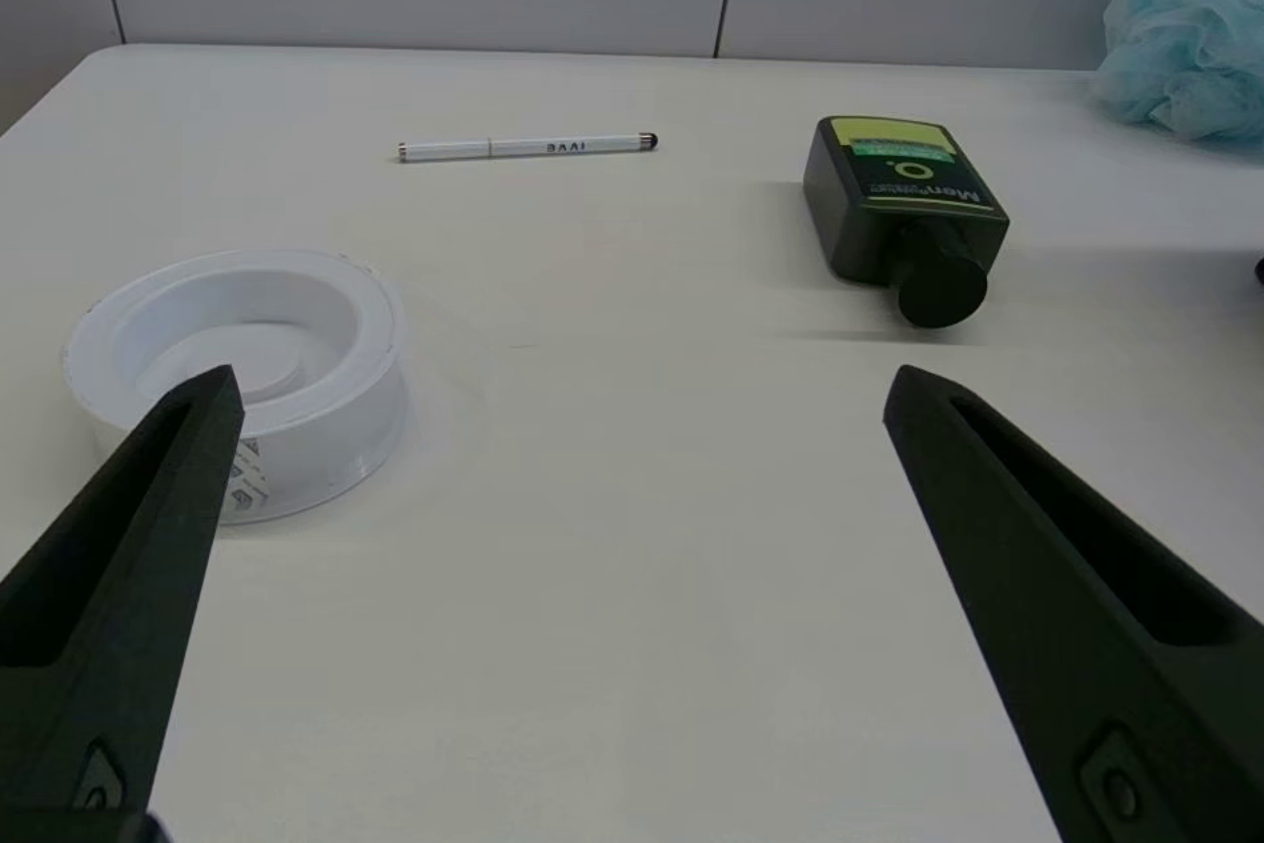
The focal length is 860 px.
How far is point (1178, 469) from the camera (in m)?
0.286
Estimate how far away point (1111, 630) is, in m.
0.077
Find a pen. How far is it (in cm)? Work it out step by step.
Location: (489, 148)
Opposite edges: (397, 152), (656, 140)
Size in pixels = sqrt((656 - 397)^2 + (152 - 140)^2) = 259 px
True size: about 14.0 cm
Depth = focal length * true size / size in pixels = 860 * 14.0 / 259 = 46.5 cm
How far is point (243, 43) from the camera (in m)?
0.570
